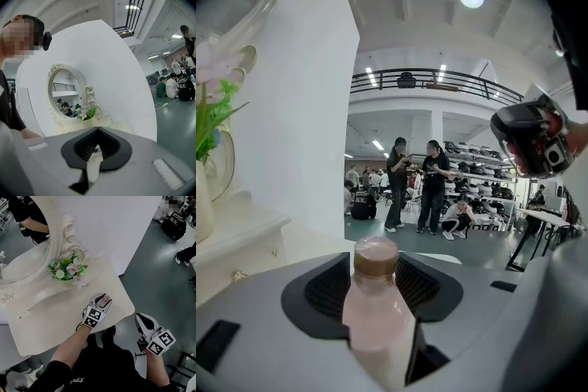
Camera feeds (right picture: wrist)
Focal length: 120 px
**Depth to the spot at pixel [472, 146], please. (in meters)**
2.154 m

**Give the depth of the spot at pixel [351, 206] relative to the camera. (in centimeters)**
249.8 cm

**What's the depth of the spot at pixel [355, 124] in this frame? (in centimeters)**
285.9 cm

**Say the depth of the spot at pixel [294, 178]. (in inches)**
10.3 in

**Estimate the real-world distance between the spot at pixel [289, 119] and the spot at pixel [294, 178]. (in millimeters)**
171 mm

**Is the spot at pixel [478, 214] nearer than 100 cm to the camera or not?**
no

